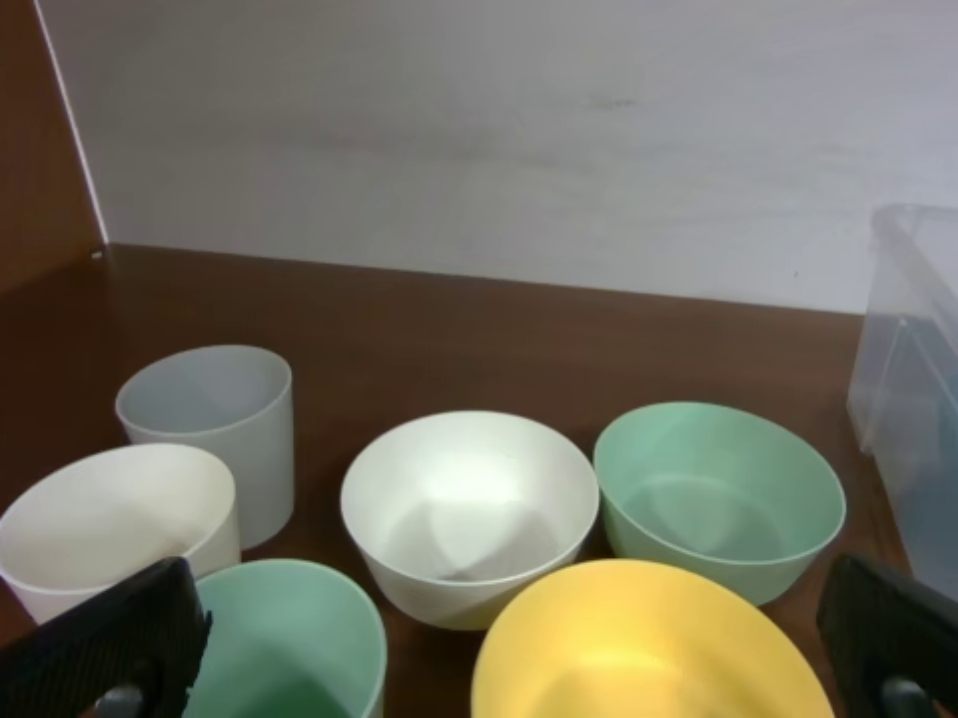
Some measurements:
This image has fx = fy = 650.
**Which is farther from the fingertips of the gripper in this image, the teal bowl near (723, 495) or the yellow bowl near (625, 639)?**
teal bowl

**fingertips to the right of the container near (470, 499)?**
Yes.

**Assuming the container near (470, 499) stays put, should the yellow bowl near (625, 639) be carried down or up in the picture to reach it?**
up

**Quick check: if the gripper pushes 4 in straight ahead, do the fingertips go beyond the container near (470, 499)?**
No.

